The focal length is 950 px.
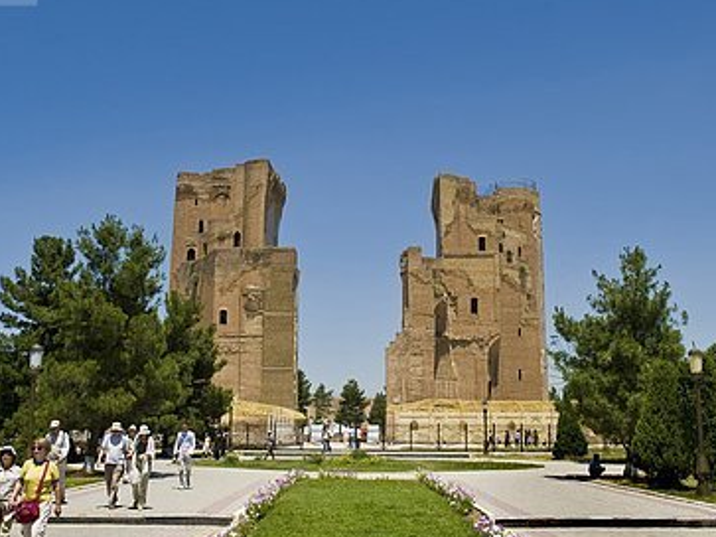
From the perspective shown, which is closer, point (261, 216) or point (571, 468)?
point (571, 468)

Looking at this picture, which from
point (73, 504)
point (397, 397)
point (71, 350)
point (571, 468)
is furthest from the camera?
point (397, 397)

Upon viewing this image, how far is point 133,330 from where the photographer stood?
26408 millimetres

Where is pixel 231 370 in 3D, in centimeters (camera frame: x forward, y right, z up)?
(7182, -957, -770)

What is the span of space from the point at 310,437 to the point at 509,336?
19.6m

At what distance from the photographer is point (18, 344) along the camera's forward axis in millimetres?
32692

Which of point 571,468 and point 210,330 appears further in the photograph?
point 210,330

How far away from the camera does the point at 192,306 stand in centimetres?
3633

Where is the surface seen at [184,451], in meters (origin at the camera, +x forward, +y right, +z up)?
(21.66, -3.97, -4.17)

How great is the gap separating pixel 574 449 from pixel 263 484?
2005 centimetres

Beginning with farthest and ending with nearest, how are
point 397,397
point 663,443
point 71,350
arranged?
point 397,397 → point 71,350 → point 663,443

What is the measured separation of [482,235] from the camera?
76.7 metres

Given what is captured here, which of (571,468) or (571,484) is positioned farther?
(571,468)

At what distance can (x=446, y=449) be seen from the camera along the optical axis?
54.8 meters

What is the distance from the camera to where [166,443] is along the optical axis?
132ft

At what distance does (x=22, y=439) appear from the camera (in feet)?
79.4

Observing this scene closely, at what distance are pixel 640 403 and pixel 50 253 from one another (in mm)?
20977

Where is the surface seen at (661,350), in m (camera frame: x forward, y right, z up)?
(25.27, 7.99, -2.16)

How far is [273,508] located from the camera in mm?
17247

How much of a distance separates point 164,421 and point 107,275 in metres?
4.96

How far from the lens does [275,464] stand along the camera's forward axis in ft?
114

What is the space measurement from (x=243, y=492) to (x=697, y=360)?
10252 millimetres

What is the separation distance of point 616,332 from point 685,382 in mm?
4135
